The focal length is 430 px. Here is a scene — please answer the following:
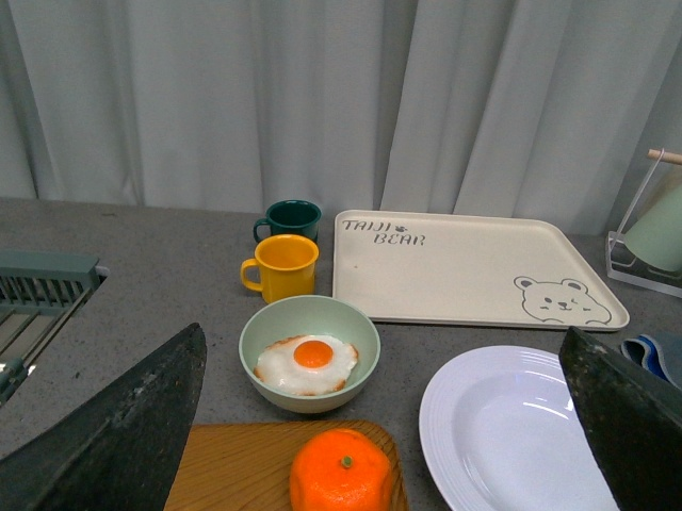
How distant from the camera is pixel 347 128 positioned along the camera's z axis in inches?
25.36

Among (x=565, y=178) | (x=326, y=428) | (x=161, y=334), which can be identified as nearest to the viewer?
(x=326, y=428)

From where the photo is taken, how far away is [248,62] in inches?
23.66

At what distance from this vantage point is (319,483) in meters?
0.281

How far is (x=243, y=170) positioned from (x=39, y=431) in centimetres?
45.0

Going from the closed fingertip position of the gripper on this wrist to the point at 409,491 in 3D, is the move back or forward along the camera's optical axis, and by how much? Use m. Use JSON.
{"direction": "forward", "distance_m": 0.251}

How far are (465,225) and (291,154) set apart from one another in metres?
0.314

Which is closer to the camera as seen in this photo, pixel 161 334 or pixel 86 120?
pixel 161 334

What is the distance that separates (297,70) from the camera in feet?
1.993

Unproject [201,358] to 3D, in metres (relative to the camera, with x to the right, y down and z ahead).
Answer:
(-0.032, 0.023, 0.099)

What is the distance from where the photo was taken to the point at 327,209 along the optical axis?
732mm

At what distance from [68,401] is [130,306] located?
0.145 meters

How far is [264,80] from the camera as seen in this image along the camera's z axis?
24.66 inches

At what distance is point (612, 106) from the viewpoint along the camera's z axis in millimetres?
605

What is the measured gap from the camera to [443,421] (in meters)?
0.374

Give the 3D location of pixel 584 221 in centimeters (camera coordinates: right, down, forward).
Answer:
(41.8, -6.8, 72.3)

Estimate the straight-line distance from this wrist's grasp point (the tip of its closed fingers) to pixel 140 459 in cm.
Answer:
5.6

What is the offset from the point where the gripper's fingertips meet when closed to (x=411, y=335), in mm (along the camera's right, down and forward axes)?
(74, 69, 403)

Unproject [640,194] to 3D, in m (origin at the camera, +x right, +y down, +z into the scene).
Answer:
(0.439, -0.099, 0.615)

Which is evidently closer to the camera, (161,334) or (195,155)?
(161,334)

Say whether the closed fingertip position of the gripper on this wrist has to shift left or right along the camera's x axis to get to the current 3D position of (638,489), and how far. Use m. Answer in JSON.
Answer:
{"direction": "right", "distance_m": 0.044}

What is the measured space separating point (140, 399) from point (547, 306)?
0.580 m

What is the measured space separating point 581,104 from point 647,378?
2.147 ft

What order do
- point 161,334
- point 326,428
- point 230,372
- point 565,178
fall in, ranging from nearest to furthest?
point 326,428
point 230,372
point 161,334
point 565,178

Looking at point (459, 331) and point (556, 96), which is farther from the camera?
point (556, 96)

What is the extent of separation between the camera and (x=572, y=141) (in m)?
0.641
